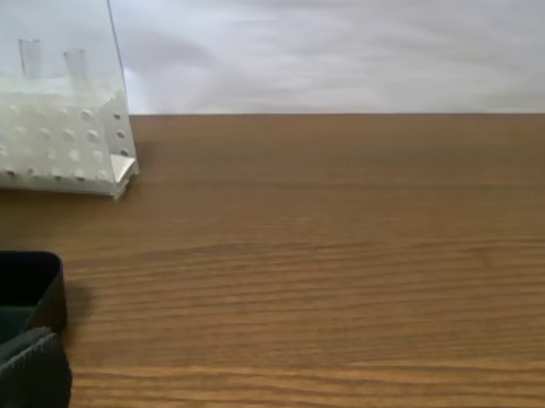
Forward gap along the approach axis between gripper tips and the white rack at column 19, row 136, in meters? 0.318 m from the fingertips.
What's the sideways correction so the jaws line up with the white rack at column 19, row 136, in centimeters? My estimate is 28.1 cm to the left.
